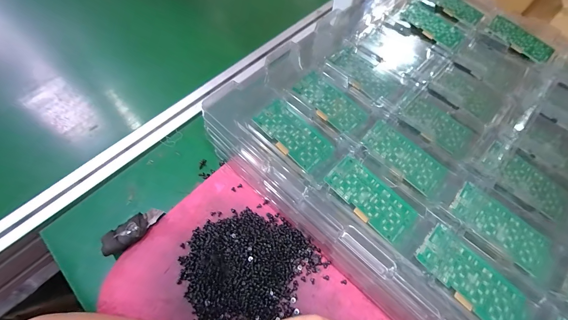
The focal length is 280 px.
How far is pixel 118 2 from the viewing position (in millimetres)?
875

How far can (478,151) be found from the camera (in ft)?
1.054

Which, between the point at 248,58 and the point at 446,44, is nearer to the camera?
the point at 446,44

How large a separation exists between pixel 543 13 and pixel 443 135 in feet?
4.780

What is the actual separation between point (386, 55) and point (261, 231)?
11.60 inches

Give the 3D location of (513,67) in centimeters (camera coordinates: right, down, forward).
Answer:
(32.6, -13.2, 39.2)

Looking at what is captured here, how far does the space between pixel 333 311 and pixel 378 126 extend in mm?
215

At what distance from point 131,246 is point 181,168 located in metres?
0.121

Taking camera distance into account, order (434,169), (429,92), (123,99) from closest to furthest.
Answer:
(434,169) → (429,92) → (123,99)

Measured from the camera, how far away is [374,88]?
0.362 meters

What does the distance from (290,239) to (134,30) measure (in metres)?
1.079

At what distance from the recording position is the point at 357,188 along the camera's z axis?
289 mm

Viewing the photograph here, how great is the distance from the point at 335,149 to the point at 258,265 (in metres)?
0.156

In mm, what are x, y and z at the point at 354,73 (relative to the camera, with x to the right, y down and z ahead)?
(94, -116, 369)

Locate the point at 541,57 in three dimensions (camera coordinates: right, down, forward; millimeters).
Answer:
(365, -144, 390)

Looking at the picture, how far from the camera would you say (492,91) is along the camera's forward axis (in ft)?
1.197

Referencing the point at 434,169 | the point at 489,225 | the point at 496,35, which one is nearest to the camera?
the point at 489,225

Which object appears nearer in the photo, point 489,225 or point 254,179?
point 489,225

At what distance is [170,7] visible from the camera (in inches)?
42.98

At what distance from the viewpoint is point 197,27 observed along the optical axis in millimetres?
1285

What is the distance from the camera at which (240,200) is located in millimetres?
352

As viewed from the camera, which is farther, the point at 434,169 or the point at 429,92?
the point at 429,92

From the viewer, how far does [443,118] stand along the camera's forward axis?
13.55 inches
